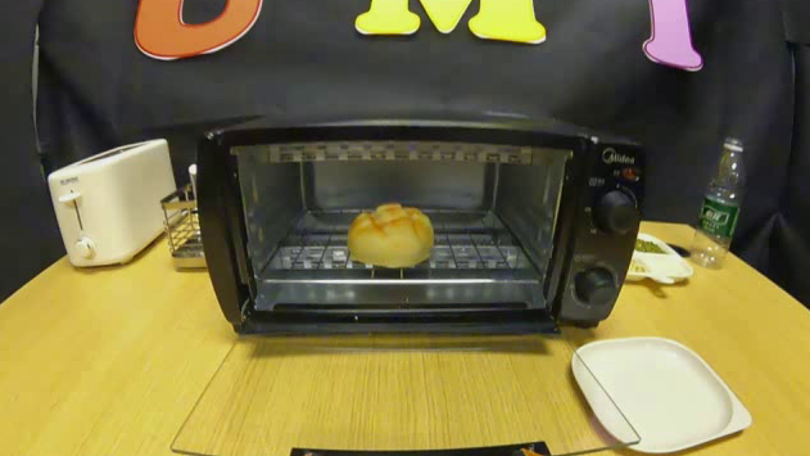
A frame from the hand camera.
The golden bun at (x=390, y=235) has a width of 0.068 m.
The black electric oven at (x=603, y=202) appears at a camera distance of 0.264 m.
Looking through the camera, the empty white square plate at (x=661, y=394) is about 0.267 m away.
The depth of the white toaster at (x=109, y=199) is 0.377 m.
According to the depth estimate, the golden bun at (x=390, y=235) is 0.320 m from the camera.
